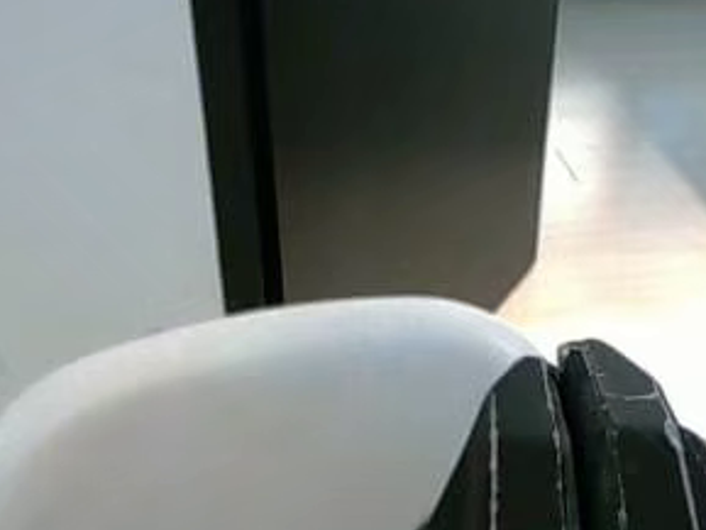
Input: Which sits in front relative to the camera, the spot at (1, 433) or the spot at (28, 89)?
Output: The spot at (1, 433)
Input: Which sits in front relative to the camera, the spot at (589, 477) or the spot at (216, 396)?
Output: The spot at (589, 477)
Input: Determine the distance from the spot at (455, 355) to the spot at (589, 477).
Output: About 348 millimetres
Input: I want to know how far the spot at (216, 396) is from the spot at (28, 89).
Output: About 423 millimetres
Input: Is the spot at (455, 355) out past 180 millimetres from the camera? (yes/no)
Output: Yes
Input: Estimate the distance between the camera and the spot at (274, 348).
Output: About 426 millimetres
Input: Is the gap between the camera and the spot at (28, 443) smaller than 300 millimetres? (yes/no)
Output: No
